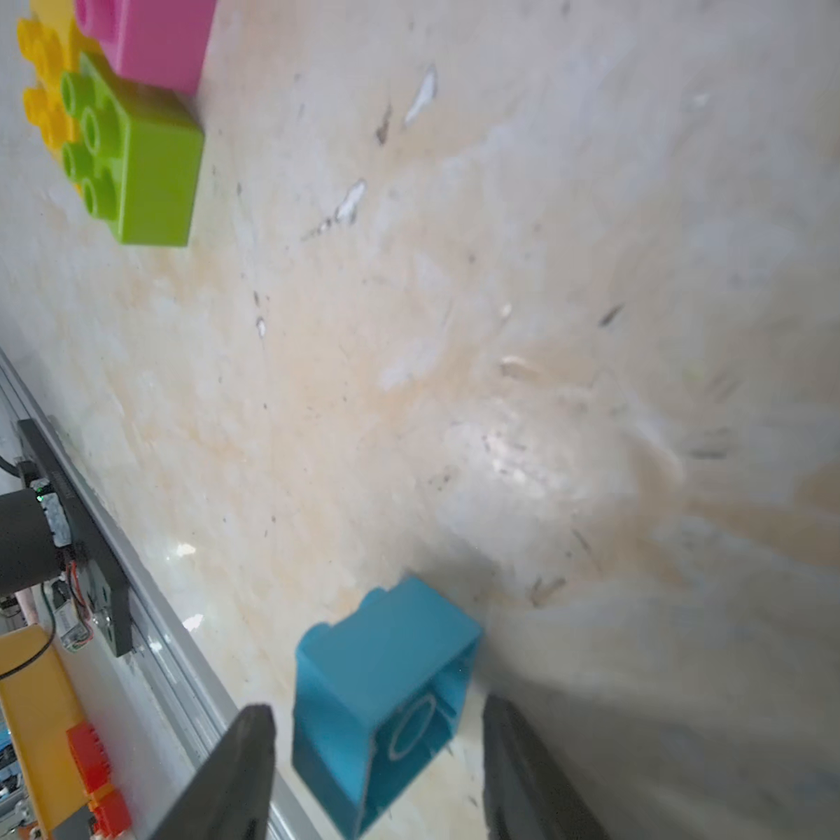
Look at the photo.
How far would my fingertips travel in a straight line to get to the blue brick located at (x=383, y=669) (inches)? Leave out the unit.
0.7
